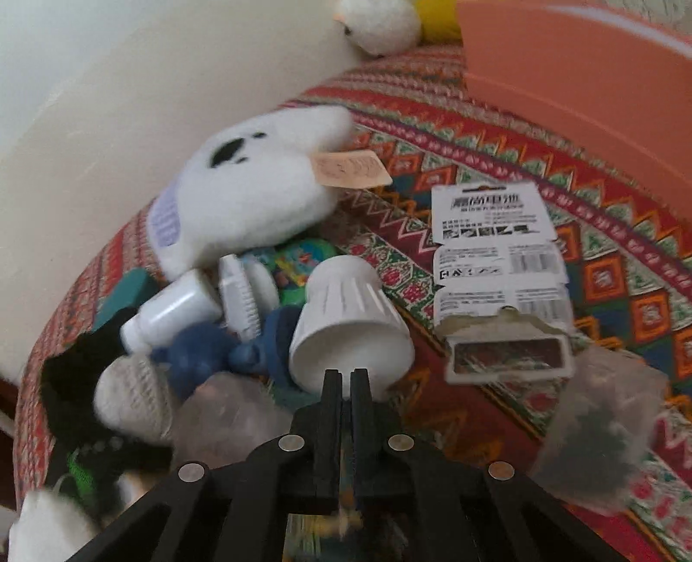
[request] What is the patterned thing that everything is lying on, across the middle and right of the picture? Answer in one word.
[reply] Cloth
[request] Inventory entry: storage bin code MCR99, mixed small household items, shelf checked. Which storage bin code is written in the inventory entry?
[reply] The storage bin code in the entry is MCR99.
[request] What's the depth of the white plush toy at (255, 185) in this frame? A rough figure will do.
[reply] 5 inches.
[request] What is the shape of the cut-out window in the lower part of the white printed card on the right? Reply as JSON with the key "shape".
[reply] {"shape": "rectangular"}
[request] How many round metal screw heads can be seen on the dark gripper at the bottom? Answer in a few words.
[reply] Four screw heads
